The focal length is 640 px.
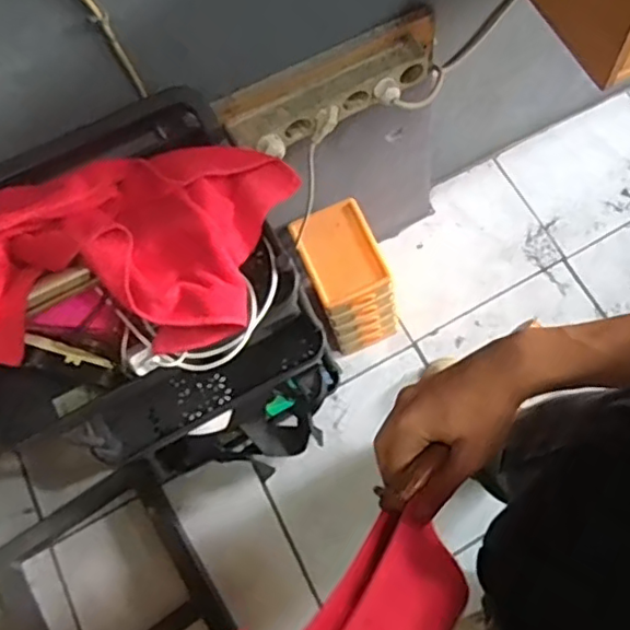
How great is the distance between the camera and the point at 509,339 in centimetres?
41.6

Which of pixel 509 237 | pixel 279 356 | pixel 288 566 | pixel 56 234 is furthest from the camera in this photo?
pixel 509 237

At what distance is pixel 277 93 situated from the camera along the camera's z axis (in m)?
0.839

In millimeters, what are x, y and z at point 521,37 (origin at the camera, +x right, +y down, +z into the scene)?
(369, -495, 1084)

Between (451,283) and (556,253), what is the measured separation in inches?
9.57

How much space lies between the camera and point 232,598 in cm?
123.8

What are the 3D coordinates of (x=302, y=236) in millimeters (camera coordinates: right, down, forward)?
(-15, -136, 1119)

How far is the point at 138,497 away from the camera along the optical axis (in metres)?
1.317

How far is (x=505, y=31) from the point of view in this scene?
1.068 m

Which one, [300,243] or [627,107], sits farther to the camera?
[627,107]

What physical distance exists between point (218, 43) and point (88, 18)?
0.545 ft

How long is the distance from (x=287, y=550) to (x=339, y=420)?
0.839 feet

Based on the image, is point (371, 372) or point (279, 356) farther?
point (371, 372)

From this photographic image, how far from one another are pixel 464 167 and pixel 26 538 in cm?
115.3

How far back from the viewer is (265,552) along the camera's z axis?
1.254 metres

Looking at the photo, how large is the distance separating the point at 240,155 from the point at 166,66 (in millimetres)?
127

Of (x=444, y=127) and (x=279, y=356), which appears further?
(x=444, y=127)

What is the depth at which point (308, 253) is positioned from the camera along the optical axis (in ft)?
3.696

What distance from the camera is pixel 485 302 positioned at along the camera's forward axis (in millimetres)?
1354

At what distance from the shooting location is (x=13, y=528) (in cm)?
135.2

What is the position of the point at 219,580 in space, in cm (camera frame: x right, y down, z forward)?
(-16.4, 48.5, 125.2)

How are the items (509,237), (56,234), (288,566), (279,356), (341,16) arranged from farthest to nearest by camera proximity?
(509,237) > (288,566) > (279,356) > (341,16) > (56,234)

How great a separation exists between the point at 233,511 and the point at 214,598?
0.497ft
